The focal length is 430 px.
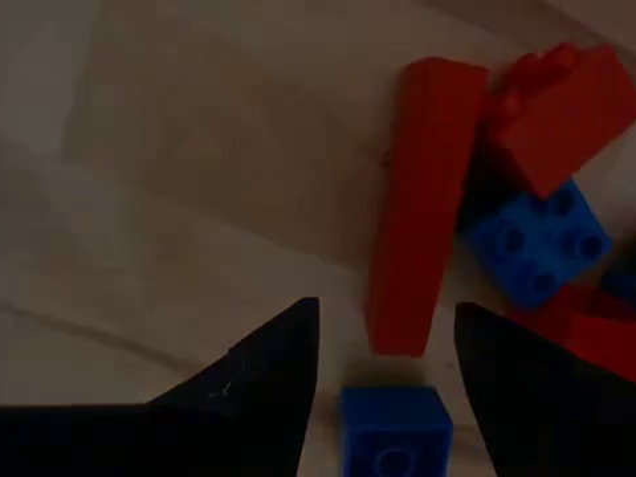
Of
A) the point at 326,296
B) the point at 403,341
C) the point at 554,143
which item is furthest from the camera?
the point at 326,296

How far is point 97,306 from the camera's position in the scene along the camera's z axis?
0.440 ft

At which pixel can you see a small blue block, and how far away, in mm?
(396, 424), 126 mm

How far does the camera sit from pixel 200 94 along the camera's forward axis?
0.119m

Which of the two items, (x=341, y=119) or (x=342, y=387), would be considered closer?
(x=341, y=119)

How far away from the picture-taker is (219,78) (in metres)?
0.118

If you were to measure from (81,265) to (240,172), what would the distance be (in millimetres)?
54

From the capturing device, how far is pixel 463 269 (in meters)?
0.136

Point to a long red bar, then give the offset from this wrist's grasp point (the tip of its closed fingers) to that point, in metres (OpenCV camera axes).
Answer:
[416,206], offset (0.006, -0.027, -0.002)

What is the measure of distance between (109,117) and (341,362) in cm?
10.0

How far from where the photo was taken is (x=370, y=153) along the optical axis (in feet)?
0.410

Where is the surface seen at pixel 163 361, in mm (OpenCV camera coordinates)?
(-49, 39, 140)

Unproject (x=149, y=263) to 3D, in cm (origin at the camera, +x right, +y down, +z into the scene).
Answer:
(-5.0, 0.7, 13.1)

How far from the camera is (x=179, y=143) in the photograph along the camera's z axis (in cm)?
12.2

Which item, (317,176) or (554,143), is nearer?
(554,143)

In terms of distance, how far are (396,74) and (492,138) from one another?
0.036 metres

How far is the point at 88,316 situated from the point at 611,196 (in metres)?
0.168

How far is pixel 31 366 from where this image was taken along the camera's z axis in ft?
0.454

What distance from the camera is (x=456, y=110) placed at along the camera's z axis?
0.100 metres
